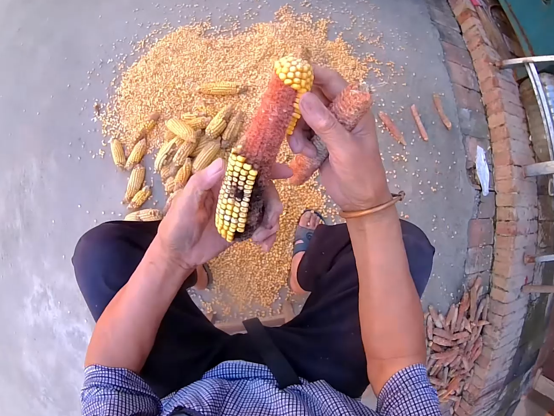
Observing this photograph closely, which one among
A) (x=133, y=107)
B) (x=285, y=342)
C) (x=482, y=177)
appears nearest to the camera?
(x=285, y=342)

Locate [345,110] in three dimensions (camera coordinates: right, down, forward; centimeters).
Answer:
(5.4, -7.6, 19.1)

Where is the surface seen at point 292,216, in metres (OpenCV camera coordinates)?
(0.046, 0.023, 0.765)

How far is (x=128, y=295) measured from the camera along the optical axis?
25.3 centimetres

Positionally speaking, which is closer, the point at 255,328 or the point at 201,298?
the point at 255,328

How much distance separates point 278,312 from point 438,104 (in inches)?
37.24

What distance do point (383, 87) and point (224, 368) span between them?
0.928 meters

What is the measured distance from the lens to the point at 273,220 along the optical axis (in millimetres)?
231

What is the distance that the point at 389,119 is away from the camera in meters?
0.785

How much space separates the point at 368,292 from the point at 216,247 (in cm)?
17.7

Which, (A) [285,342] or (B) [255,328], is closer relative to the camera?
(A) [285,342]

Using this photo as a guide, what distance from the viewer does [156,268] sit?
256 millimetres

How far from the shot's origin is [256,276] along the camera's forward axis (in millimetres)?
774

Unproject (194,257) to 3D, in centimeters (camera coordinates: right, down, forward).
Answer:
(-8.6, 5.1, 26.2)

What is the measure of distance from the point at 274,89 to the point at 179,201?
121 mm

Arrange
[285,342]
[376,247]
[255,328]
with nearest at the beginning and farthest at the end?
[376,247] → [285,342] → [255,328]

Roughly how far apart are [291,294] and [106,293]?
0.598 meters

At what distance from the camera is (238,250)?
763 mm

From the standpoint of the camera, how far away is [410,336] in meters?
0.252

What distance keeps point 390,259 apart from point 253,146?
17.5 cm

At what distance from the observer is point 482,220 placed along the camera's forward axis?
32.95 inches

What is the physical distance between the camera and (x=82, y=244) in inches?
11.44

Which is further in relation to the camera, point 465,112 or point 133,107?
point 465,112
